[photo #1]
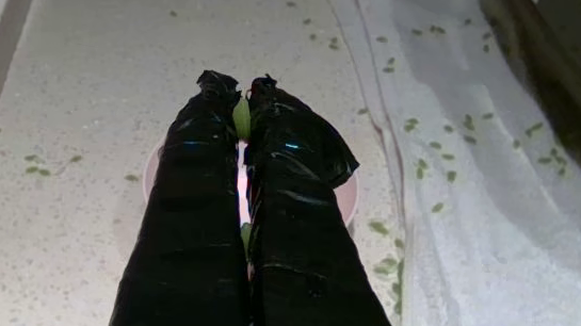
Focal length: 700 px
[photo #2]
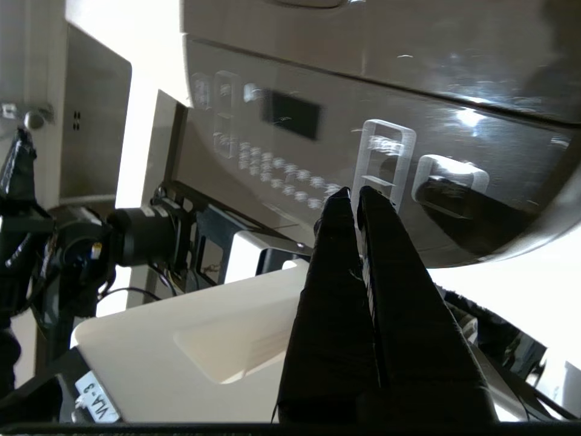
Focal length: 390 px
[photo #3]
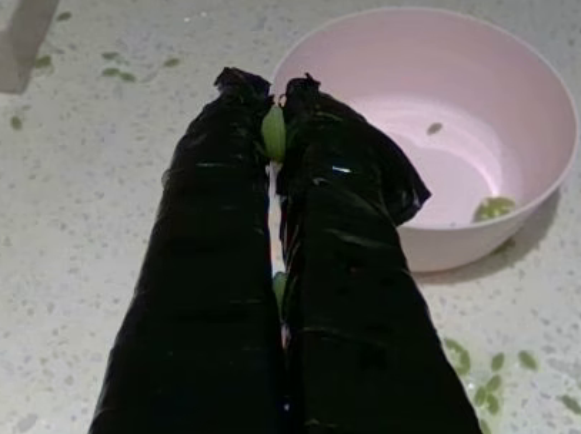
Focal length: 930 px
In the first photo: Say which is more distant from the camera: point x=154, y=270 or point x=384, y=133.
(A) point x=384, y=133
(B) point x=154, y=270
A
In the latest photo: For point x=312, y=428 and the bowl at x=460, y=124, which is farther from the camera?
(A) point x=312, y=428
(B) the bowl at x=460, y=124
B
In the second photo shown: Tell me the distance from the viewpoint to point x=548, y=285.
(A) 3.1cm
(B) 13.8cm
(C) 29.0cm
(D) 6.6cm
C
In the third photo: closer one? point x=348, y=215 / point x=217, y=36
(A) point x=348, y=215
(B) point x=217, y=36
A
